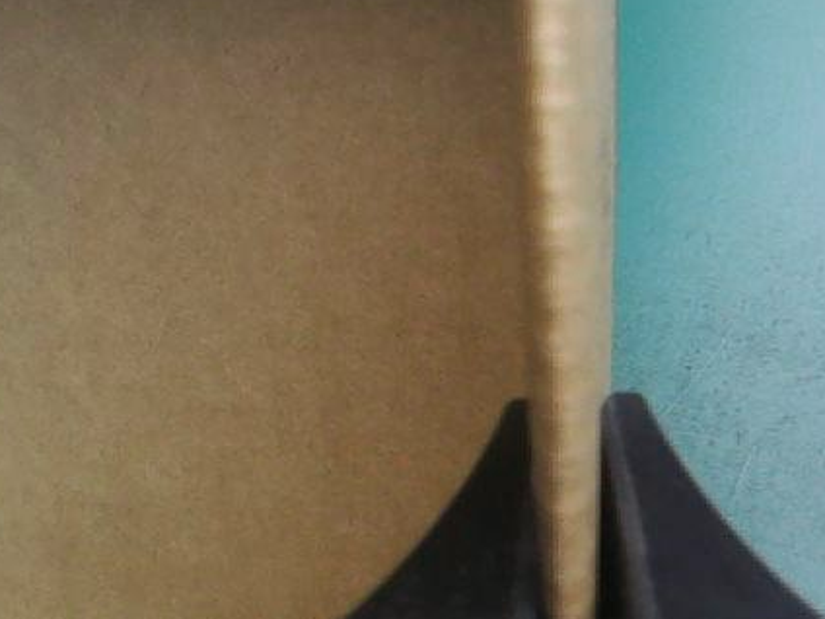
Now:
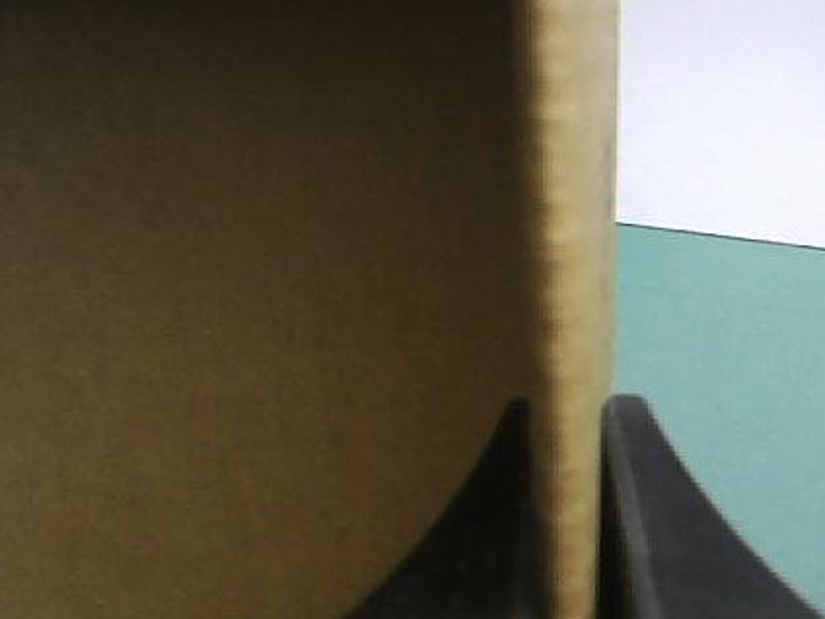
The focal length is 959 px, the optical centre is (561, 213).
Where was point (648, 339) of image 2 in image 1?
[795, 26]
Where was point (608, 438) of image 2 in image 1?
on the gripper
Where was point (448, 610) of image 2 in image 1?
on the gripper
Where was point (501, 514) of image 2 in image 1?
on the gripper
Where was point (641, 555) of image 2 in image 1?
on the gripper
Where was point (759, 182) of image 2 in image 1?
out of view
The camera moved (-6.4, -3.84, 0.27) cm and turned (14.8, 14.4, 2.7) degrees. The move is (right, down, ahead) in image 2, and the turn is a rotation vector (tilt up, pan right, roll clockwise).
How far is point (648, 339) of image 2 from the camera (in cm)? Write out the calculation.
Match in image 1: (795, 26)
Lens distortion: small
Corrected for the turn = (795, 26) rotated by (-14.8, -14.4, -2.7) degrees = (544, 274)
Disparity in x = 544 - 648 = -104 px
Pixels from centre = 544 - 561 = -17 px
Depth = (focal length * move right - pixels from centre * move ahead) / disparity = (959 * (-6.4) - (-17) * 0.27) / (-104) = (-6137.6 - (-4.59)) / (-104) = -6133.01 / (-104) = 59.0 cm
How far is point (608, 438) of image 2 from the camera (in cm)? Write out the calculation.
Match in image 1: it moves with the camera, so can't triangulate
Depth by eye ~ 10.5 cm
